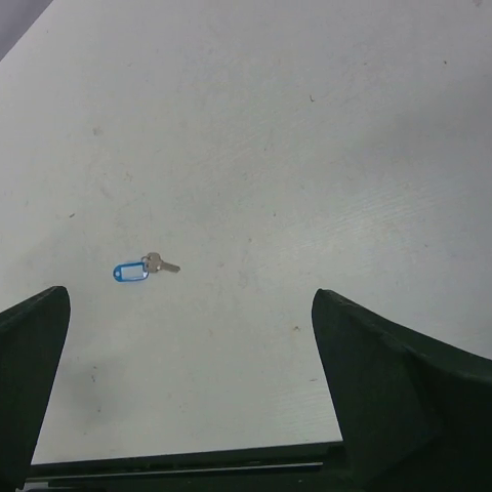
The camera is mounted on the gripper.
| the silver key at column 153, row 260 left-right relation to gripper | left |
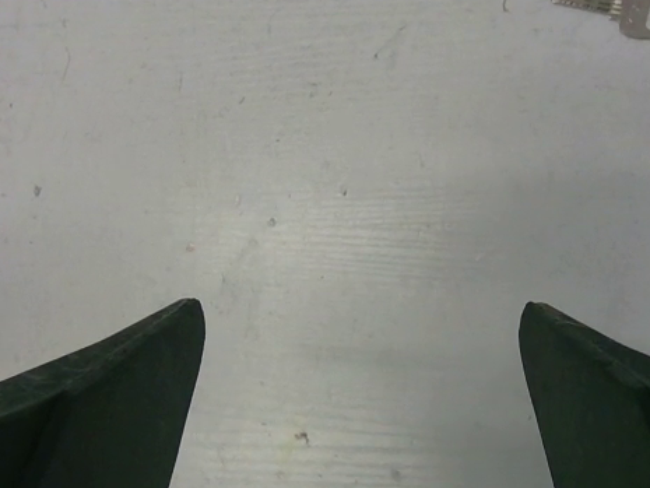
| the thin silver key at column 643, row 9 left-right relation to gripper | right |
